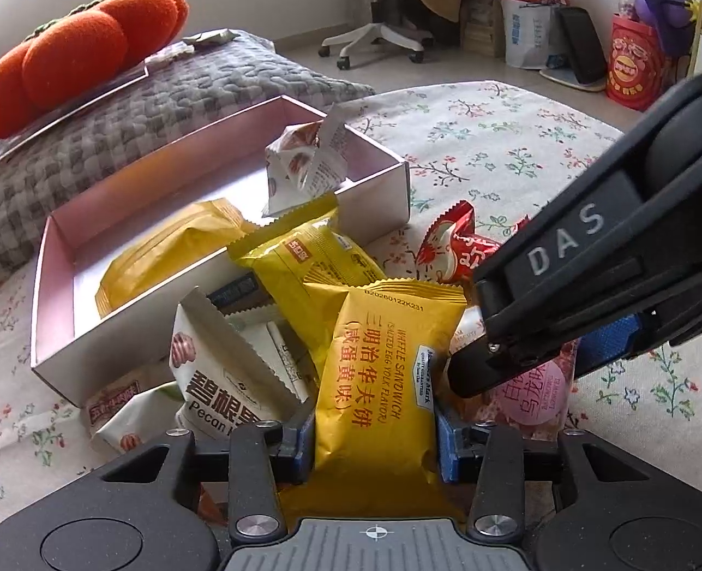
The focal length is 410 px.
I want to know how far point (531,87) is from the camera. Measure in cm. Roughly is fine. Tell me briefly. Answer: In camera coordinates, point (531,87) has a depth of 129 cm.
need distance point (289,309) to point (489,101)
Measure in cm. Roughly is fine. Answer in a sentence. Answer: The segment joining point (289,309) and point (489,101) has a length of 37 cm.
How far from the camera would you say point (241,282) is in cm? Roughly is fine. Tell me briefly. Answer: The photo places point (241,282) at a depth of 22 cm.
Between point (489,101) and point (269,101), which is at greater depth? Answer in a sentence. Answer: Measured from the camera, the farther of point (489,101) and point (269,101) is point (489,101).
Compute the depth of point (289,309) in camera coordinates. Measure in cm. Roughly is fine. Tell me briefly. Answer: The distance from the camera to point (289,309) is 18 cm.
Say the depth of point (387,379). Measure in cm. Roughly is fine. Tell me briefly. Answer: Point (387,379) lies at roughly 12 cm from the camera.
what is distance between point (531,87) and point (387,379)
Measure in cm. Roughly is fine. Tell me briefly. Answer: The Euclidean distance from point (531,87) to point (387,379) measures 155 cm.
